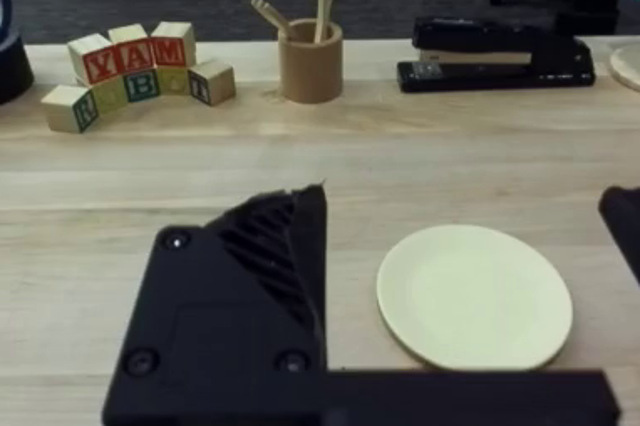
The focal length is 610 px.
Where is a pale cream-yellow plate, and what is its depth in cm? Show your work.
Position in the image: (471, 290)
Edges: (377, 297), (570, 297)
Size in the image = 570 - 377 = 193 px
Physical size ≈ 11.5 cm
Depth = focal length · physical size / size in the image = 610 · 11.5 / 193 = 36.3 cm
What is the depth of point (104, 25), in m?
2.819
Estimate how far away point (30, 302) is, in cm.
37.6
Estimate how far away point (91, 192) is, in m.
0.463
